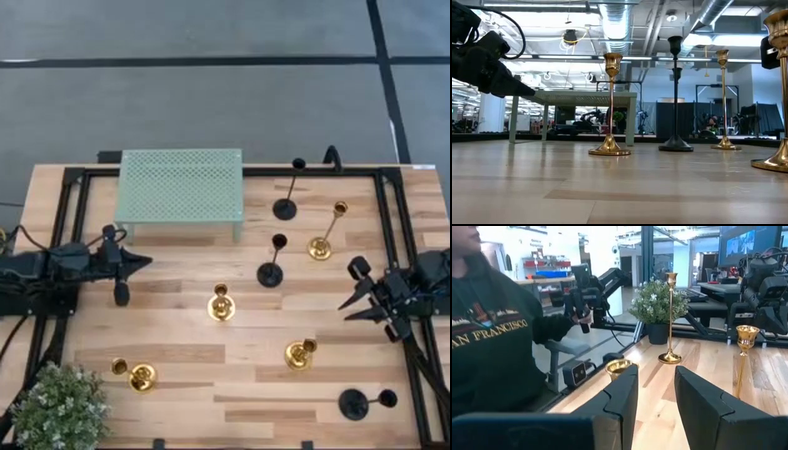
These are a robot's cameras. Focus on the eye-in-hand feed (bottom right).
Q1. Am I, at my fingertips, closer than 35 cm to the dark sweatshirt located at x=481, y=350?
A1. no

